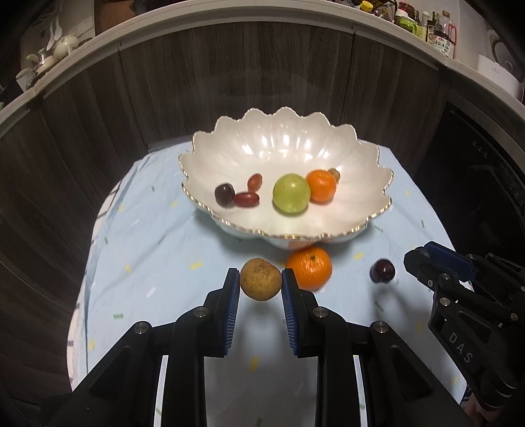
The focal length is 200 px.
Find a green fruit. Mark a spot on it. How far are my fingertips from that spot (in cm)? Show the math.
Where the fingertips would meet: pixel (259, 276), depth ≈ 13.1 cm
Green fruit: pixel (290, 193), depth ≈ 23.6 cm
Ahead = object depth − fingertip depth = 23.6 − 13.1 = 10.5 cm
Right of the fingertips ≈ 3.7 cm
Down from the fingertips ≈ -7.0 cm
Total distance = √(ahead² + right² + down²) = √(10.5² + 3.7² + (-7.0)²) = 13.2 cm
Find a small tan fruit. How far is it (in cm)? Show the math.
Pixel: (259, 276)
Opposite edges: (242, 268), (278, 291)
Apparent size = √((278 − 242)² + (291 − 268)²) = 43 px
True size ≈ 2.6 cm
Depth = focal length × true size ÷ apparent size = 200 × 2.6 ÷ 43 = 12.1 cm
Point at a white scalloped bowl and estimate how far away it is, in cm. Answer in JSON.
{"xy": [281, 143], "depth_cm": 34.4}
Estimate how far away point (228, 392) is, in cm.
13.7
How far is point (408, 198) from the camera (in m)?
0.278
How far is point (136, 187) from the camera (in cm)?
30.1
